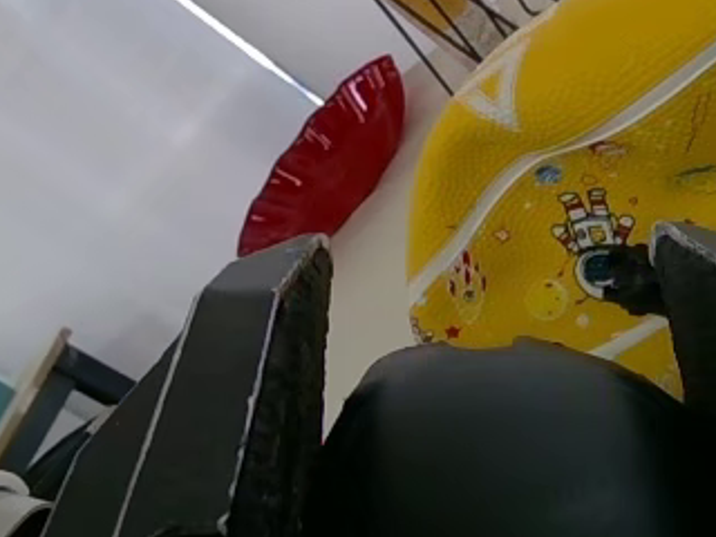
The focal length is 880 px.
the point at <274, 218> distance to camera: 35.5 in
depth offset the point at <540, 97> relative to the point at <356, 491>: 6.4 in
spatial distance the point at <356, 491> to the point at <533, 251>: 7.9 in
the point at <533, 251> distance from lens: 10.5 in
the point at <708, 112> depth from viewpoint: 8.4 in
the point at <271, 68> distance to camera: 41.9 in
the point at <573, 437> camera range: 2.9 in
